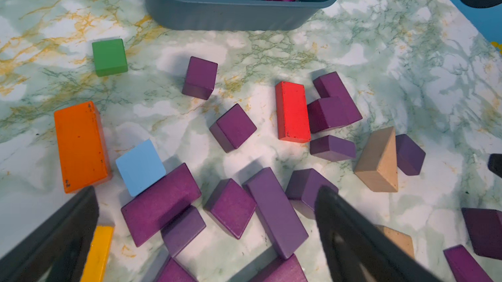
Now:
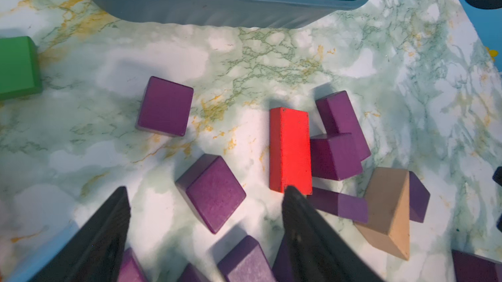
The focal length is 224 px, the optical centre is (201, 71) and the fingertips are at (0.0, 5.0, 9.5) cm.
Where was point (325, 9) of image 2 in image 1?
[304, 10]
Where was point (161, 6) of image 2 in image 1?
[193, 16]
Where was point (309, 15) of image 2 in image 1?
[294, 16]
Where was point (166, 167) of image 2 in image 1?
[203, 118]
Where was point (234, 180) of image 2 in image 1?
[249, 120]
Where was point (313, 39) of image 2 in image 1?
[308, 38]
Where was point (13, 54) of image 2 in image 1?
[115, 47]
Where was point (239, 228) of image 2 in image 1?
[257, 163]
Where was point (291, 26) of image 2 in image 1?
[286, 27]
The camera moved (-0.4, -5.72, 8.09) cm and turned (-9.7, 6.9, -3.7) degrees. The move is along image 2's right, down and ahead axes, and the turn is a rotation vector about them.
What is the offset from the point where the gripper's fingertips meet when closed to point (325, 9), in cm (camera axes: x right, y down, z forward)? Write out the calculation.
Match in image 1: (304, 10)
Lens distortion: small
With the camera's turn undone = (304, 10) rotated by (9.7, -6.9, 3.7) degrees = (283, -23)
Parallax in x = 283 - 325 = -42 px
Pixels from centre = 283 - 201 = 82 px
Depth = (focal length * move right - pixels from centre * move ahead) / parallax = (224 * (-0.4) - 82 * 8.09) / (-42) = (-89.6 - 663.38) / (-42) = -752.98 / (-42) = 17.9 cm
Right of the camera ≈ 9.9 cm
Down from the camera ≈ -4.6 cm
From the fingertips = (right, down, depth) - fingertips = (9.9, -4.6, 17.9) - (0.0, 5.0, 9.5) = (9.9, -9.6, 8.4) cm
If I closed now, would that point be between the fingertips? no
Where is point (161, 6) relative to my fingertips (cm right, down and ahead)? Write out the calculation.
Match in image 1: (193, 16)
Lens distortion: small, but non-square pixels can throw off triangulation
Depth by eye ≈ 14.2 cm
Right of the camera ≈ -2.6 cm
Down from the camera ≈ -3.9 cm
From the fingertips = (right, down, depth) - fingertips = (-2.6, -3.9, 14.2) - (0.0, 5.0, 9.5) = (-2.6, -8.9, 4.7) cm
If I closed now, would that point be between the fingertips? no
